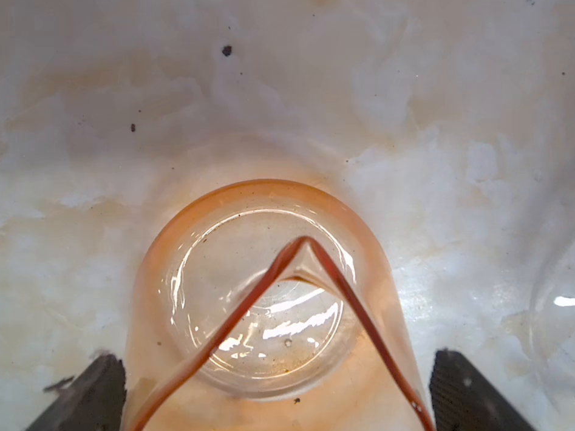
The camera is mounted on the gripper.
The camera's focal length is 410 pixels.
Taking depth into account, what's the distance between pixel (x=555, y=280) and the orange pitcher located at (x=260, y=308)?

roughly 13.3 cm

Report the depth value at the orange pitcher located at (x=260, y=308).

About 18.4 cm from the camera.

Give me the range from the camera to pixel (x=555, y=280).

19.4 cm, roughly.

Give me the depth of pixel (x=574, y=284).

I'd estimate 19.5 cm.

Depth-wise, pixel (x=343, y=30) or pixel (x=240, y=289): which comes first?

I'd say pixel (x=343, y=30).

